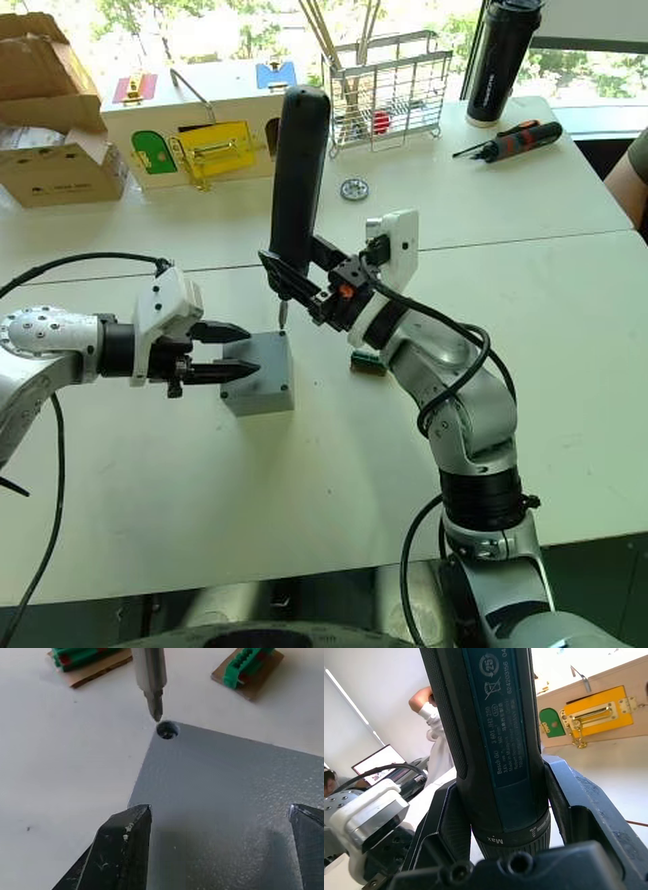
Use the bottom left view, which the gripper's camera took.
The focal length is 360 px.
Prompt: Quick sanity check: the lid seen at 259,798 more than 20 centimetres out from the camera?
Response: No

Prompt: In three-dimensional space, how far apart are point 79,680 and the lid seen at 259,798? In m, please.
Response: roughly 0.140 metres

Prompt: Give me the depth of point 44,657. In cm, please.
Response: Maybe 22.2 centimetres.

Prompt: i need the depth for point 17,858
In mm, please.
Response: The camera is 155 millimetres from point 17,858.

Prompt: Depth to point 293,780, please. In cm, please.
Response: Approximately 11.0 centimetres.

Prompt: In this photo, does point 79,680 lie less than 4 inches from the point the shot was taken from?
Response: No

